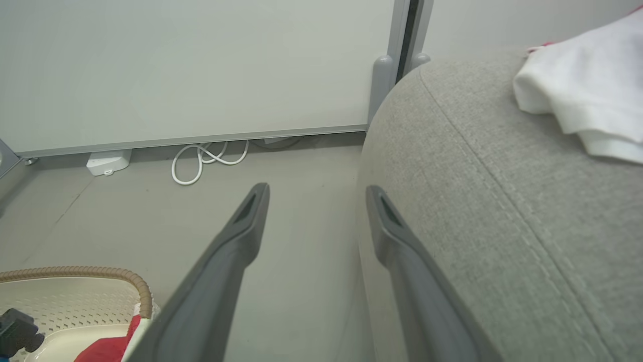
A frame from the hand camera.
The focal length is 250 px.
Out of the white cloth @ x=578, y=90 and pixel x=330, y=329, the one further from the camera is pixel x=330, y=329.
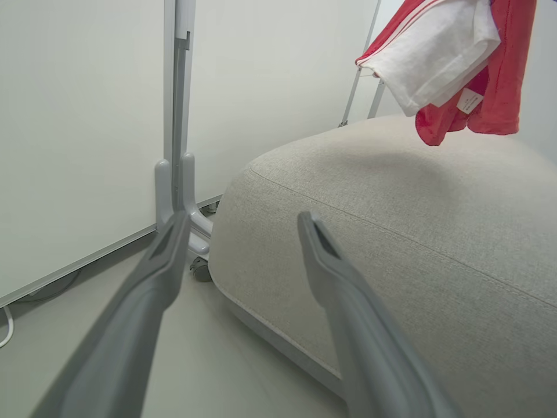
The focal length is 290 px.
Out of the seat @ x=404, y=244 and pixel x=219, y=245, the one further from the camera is pixel x=219, y=245.
